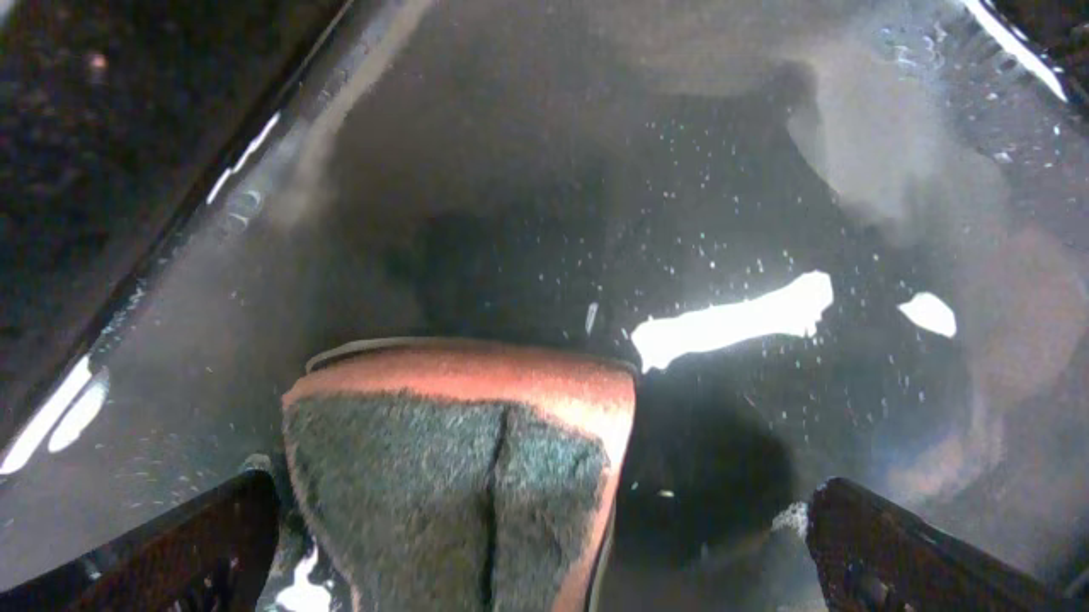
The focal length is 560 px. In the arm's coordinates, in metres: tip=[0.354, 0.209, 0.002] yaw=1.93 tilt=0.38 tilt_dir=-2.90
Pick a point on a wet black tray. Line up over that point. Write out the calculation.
Wet black tray: pixel (715, 203)
Going straight down, the gripper lands at: (541, 503)
Gap right in the image ≈ 0.030 m
Gap up in the image ≈ 0.053 m
Image right, in the arm's axes = (cos(yaw), sin(yaw)) = (cos(1.93), sin(1.93)) = (-0.352, 0.936)
Image up, in the arm's axes = (-sin(yaw), cos(yaw)) = (-0.936, -0.352)
Move = gap right · image right + gap up · image up = 0.030 · (-0.352, 0.936) + 0.053 · (-0.936, -0.352) = (-0.060, 0.009) m
Goal = tip + move = (0.354, 0.209) + (-0.060, 0.009) = (0.294, 0.218) m
Distance to move = √((-0.060)² + 0.009²) = 0.061 m
Already lined up (within 0.02 m)? 0.061 ≥ 0.02, so no
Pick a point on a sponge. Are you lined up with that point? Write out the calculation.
Sponge: pixel (455, 468)
Going straight down, the gripper lands at: (541, 503)
Gap right in the image ≈ -0.014 m
Gap up in the image ≈ 0.012 m
Image right, in the arm's axes = (cos(yaw), sin(yaw)) = (cos(1.93), sin(1.93)) = (-0.352, 0.936)
Image up, in the arm's axes = (-sin(yaw), cos(yaw)) = (-0.936, -0.352)
Move = gap right · image right + gap up · image up = -0.014 · (-0.352, 0.936) + 0.012 · (-0.936, -0.352) = (-0.006, -0.017) m
Goal = tip + move = (0.354, 0.209) + (-0.006, -0.017) = (0.348, 0.192) m
Distance to move = √((-0.006)² + (-0.017)²) = 0.018 m
Lined up (within 0.02 m)? 0.018 < 0.02, so yes
